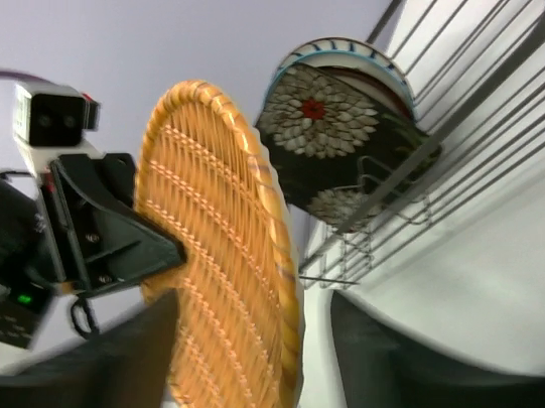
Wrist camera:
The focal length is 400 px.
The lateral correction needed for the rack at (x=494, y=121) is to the right.
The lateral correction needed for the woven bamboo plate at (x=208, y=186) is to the left.
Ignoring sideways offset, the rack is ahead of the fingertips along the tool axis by 10 in.
